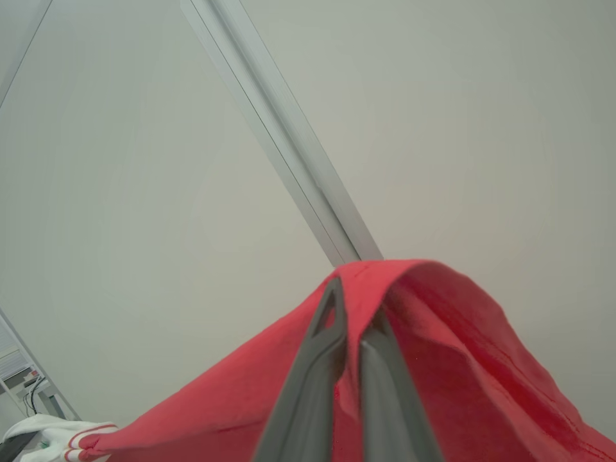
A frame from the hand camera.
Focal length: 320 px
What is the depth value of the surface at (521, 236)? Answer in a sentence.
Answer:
The camera sees the surface at (521, 236) at a depth of 12.4 inches.
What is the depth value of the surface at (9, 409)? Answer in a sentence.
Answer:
The camera sees the surface at (9, 409) at a depth of 87.5 inches.
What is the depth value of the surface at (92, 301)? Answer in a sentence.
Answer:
The camera sees the surface at (92, 301) at a depth of 28.0 inches.
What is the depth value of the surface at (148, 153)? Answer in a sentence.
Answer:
The camera sees the surface at (148, 153) at a depth of 20.9 inches.
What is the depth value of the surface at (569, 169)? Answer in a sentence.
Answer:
The camera sees the surface at (569, 169) at a depth of 11.2 inches.
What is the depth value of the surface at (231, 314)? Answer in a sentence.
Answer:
The camera sees the surface at (231, 314) at a depth of 21.4 inches.
